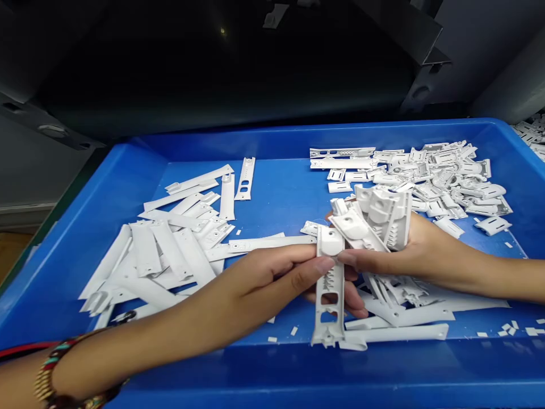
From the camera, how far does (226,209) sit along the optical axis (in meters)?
0.30

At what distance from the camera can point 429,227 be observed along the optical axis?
0.11m

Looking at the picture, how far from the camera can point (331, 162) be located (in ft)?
0.95

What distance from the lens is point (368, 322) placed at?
17.6cm

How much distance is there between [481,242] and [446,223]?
5.9 centimetres

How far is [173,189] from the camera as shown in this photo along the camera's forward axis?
339mm

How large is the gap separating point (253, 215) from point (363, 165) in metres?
0.20

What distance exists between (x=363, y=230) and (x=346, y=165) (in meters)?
0.21

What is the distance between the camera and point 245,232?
0.28 metres

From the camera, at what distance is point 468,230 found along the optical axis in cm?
20.5

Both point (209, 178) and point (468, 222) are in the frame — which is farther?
point (209, 178)

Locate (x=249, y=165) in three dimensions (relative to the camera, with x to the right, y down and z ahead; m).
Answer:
(-0.036, -0.089, 0.337)

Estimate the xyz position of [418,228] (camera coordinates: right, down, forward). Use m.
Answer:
(0.104, 0.023, 0.114)

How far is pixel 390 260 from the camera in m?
0.10

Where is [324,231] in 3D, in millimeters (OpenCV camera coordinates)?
(36, 25, 124)

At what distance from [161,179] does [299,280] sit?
0.34 m

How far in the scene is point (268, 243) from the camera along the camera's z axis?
237 millimetres

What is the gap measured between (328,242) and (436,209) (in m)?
0.21

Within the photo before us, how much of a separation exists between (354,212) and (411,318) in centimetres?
17.3
